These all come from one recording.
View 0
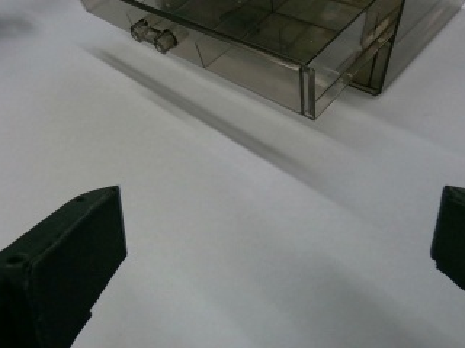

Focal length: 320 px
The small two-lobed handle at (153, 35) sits 0.191 m from the camera.
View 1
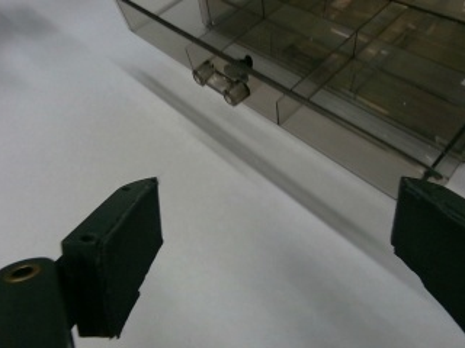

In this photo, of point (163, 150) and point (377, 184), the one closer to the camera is point (377, 184).
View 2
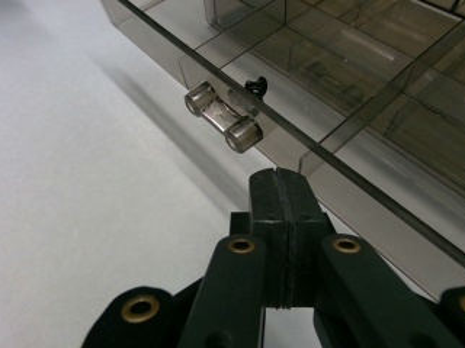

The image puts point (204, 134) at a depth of 0.176 m.
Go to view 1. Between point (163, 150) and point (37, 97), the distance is 0.128 m.
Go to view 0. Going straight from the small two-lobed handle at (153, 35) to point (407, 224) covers 0.174 m.
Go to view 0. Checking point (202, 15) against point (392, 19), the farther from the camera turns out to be point (202, 15).
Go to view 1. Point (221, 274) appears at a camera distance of 0.155 m.
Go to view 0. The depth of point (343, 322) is 0.123 m.
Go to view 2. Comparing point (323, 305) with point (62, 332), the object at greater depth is point (62, 332).
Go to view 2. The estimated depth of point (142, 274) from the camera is 0.135 m.
